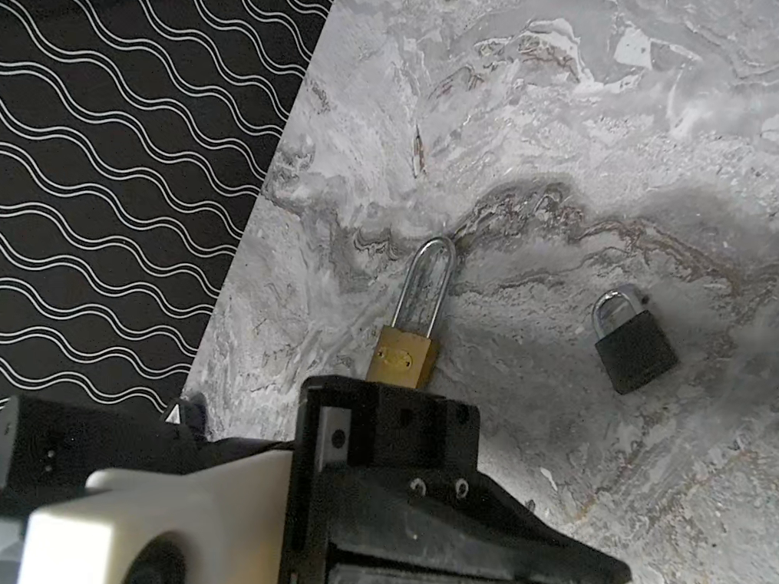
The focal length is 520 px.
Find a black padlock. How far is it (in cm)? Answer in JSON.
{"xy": [633, 348], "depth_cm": 25.5}
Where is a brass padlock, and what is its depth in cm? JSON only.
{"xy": [405, 355], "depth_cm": 36.1}
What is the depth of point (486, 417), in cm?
32.0
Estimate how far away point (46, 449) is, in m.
0.171
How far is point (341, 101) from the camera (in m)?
0.557
